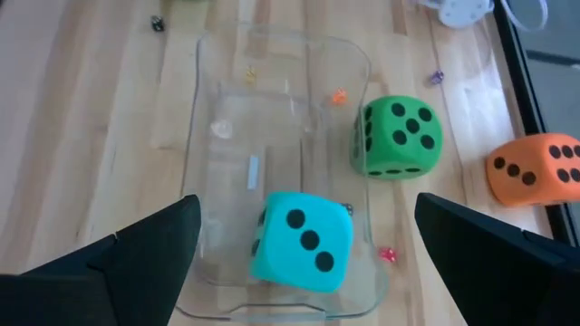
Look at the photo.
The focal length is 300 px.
(1) To line the hand up with the tiny purple die at (438, 75), how far left or right, and how far up or down? Answer in a sentence.
Solution: Translate 214 millimetres right and 24 millimetres up.
(2) To line the hand up with the small black die at (158, 23), how far left or right, and how far up or down? Answer in a sentence.
Solution: Translate 175 millimetres left and 90 millimetres up.
(3) tell me up or down in the wrist image to point at the teal die at (303, 244)
Answer in a sentence.
Solution: The gripper should go down.
(4) Measured only along the gripper's pointing direction, how far away from the fingertips is the teal die at (303, 244)? Tell me briefly.
Solution: 114 millimetres or so.
